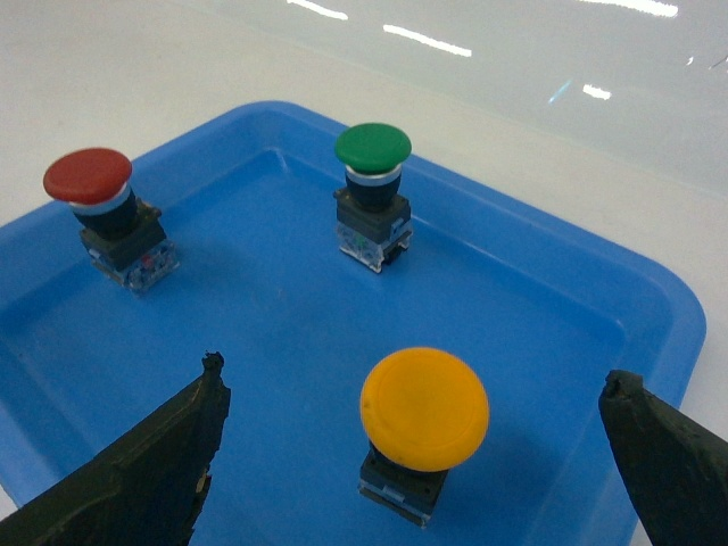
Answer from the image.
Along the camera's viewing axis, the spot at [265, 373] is 225 mm out.
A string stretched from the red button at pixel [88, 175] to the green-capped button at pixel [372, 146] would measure 135 mm.
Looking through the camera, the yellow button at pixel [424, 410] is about 131 mm away.
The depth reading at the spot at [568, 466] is 190 mm.
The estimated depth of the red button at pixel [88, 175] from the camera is 211 mm.
